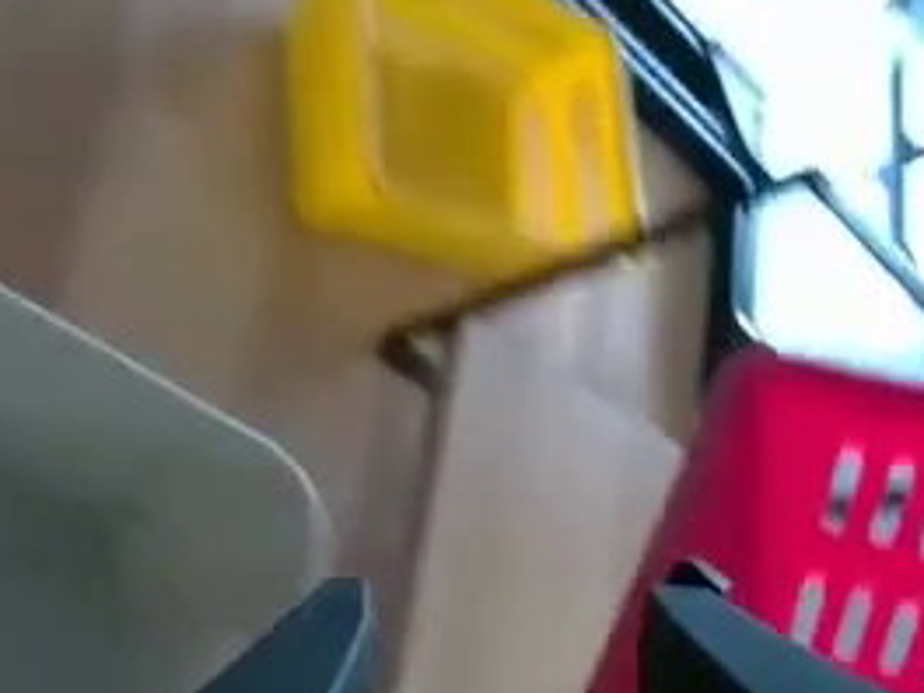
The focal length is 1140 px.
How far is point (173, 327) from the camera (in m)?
0.375
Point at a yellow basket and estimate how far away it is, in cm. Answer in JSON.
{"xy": [460, 78], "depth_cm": 51.0}
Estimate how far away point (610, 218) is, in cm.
49.3
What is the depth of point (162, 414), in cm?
27.8
